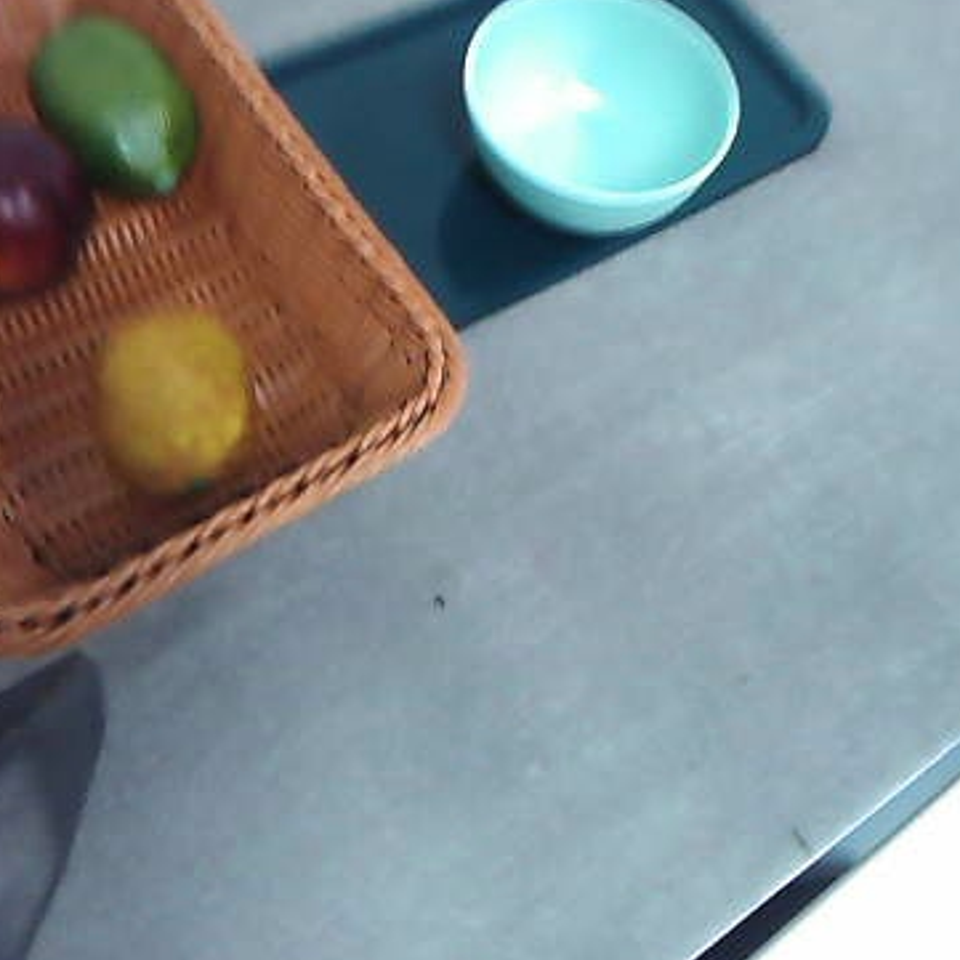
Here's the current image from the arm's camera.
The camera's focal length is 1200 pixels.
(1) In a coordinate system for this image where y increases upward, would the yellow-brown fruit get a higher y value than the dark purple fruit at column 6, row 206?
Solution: no
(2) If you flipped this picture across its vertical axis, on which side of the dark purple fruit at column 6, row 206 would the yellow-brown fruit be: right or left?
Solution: left
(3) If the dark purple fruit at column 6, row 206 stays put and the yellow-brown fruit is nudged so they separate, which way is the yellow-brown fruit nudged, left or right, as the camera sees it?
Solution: right
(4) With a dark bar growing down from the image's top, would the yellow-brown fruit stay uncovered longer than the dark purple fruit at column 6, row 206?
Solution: yes
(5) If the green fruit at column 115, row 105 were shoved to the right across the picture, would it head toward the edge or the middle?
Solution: the middle
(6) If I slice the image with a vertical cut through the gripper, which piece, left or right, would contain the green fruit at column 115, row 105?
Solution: left
